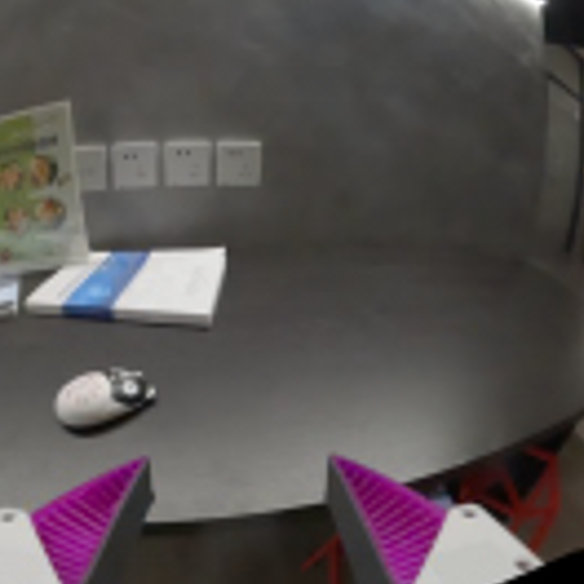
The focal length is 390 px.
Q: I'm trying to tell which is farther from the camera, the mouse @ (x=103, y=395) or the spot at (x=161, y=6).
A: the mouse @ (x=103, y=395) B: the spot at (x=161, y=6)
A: B: the spot at (x=161, y=6)
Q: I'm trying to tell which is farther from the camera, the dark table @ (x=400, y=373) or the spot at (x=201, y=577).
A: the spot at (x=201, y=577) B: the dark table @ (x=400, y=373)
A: A: the spot at (x=201, y=577)
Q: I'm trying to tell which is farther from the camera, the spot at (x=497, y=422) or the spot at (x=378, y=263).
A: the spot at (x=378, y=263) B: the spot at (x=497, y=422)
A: A: the spot at (x=378, y=263)
